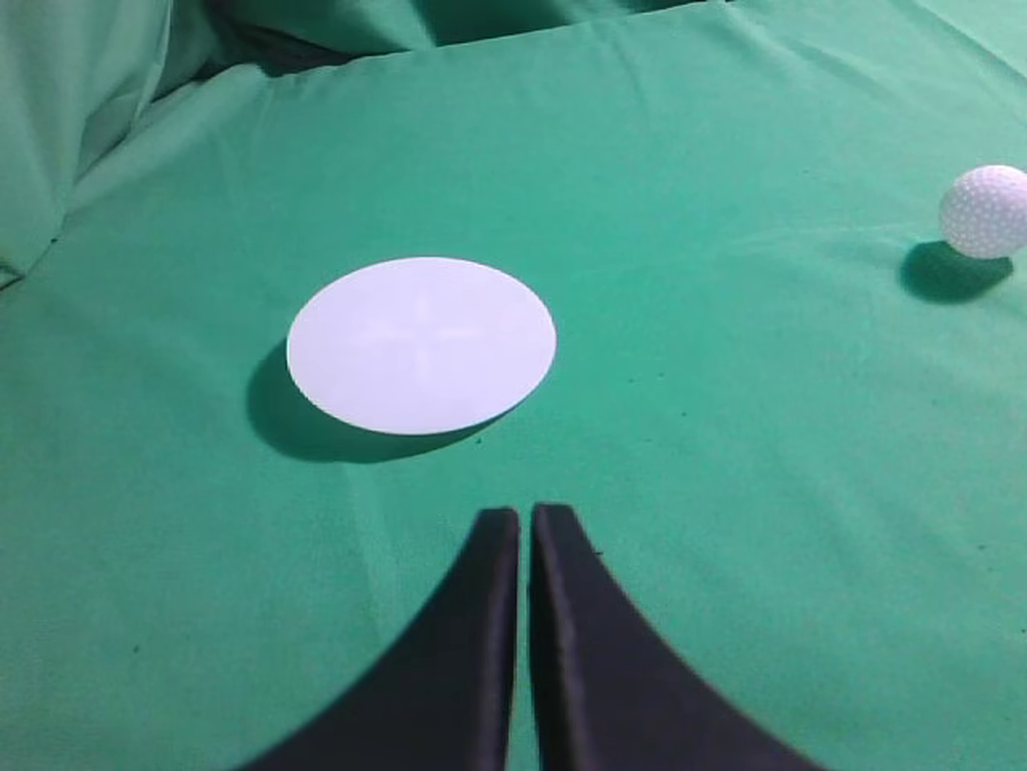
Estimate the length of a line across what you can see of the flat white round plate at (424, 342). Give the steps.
Real size ≈ 11.9 cm
Edges: (288, 346), (556, 346)
Size in the image = 556 − 288 = 268 px
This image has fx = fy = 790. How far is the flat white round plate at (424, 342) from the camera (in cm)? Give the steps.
Depth = focal length × real size ÷ size in the image = 790 × 11.9 ÷ 268 = 35.1 cm
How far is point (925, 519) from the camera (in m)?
0.26
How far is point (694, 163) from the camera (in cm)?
45.9
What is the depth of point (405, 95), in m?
0.60
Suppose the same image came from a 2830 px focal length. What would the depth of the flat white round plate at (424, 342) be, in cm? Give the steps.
Depth = focal length × real size ÷ size in the image = 2830 × 11.9 ÷ 268 = 125.7 cm
